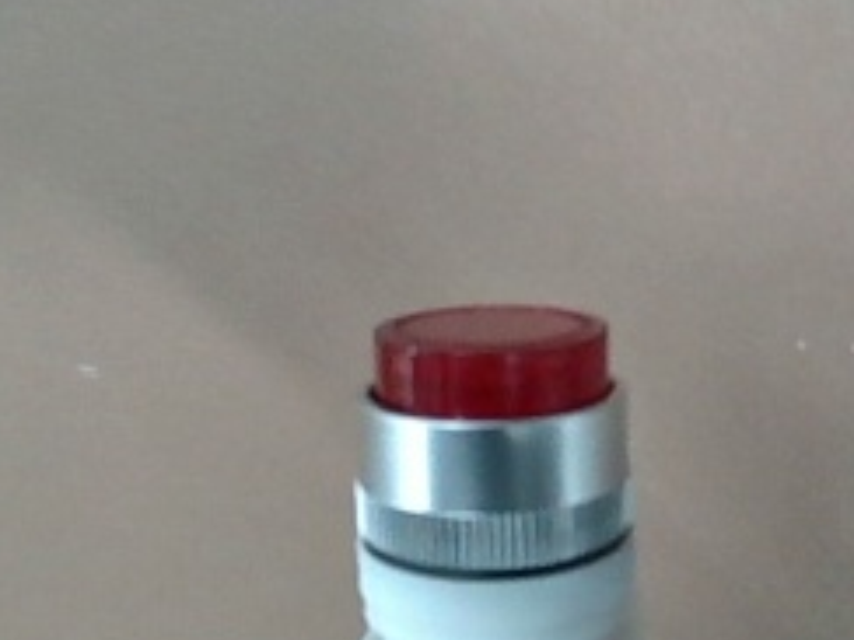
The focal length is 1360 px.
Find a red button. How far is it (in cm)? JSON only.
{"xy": [460, 361], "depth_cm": 13.0}
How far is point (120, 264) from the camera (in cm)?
26.3
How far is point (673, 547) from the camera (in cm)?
26.1
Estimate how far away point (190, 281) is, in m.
0.261
